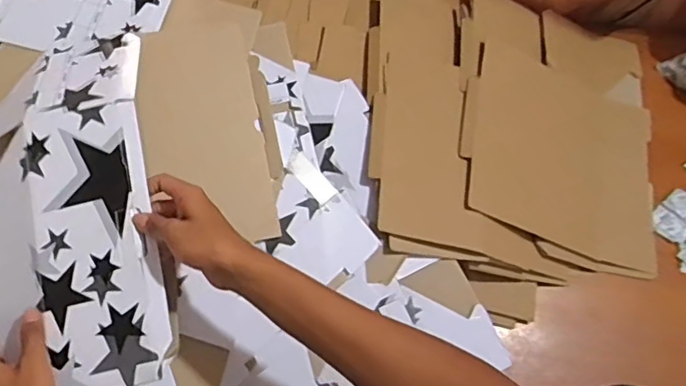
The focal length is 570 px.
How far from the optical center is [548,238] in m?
0.846

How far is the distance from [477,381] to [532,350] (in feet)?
1.162

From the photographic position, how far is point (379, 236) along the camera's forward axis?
0.725 metres

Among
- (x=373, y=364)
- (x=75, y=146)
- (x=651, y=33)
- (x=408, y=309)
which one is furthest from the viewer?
(x=651, y=33)

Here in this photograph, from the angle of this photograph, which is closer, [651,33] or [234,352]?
[234,352]

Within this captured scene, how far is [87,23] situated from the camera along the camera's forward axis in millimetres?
706

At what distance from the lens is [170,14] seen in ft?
2.370

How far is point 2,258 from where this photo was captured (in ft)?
1.813

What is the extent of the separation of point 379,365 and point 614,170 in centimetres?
57.4

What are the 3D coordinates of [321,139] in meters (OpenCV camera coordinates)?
(-0.031, -0.074, 0.769)

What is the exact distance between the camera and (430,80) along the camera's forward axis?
2.695 ft

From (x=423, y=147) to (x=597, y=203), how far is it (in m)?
0.290

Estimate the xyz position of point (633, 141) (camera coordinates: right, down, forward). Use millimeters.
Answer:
(442, -85, 936)

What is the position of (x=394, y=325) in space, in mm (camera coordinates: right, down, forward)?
(42, 113, 517)

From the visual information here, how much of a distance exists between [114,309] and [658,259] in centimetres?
74.7

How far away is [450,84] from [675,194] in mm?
381

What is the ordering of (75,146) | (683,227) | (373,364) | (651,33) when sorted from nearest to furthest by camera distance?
(373,364) → (75,146) → (683,227) → (651,33)

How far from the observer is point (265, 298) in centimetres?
50.8

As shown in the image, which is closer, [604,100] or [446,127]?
[446,127]

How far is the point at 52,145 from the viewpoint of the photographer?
555 mm

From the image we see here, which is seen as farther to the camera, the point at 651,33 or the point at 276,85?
the point at 651,33

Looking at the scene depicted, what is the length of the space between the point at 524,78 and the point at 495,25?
0.091 m

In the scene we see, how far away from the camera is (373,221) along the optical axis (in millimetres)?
749
